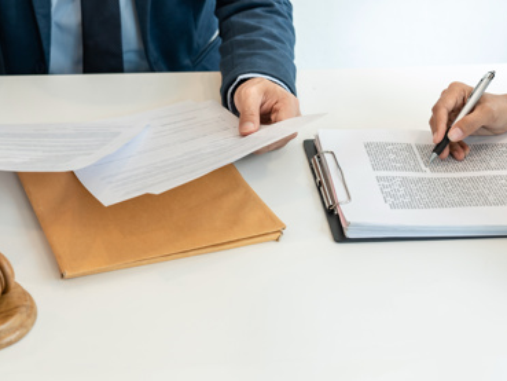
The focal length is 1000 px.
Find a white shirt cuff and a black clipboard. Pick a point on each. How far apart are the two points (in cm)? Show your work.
White shirt cuff: pixel (243, 79), depth: about 124.6 cm
Black clipboard: pixel (337, 219), depth: about 109.6 cm
Offset in the image plane: about 19.6 cm
Depth offset = 124.6 - 109.6 = 15.0 cm
Distance = sqrt(offset in the image plane^2 + depth offset^2) = sqrt(19.6^2 + 15.0^2) = 24.7 cm
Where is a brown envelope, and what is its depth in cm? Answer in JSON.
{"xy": [147, 220], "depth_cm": 106.7}
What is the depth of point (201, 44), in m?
1.544
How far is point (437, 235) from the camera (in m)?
1.080
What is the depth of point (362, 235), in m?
1.070
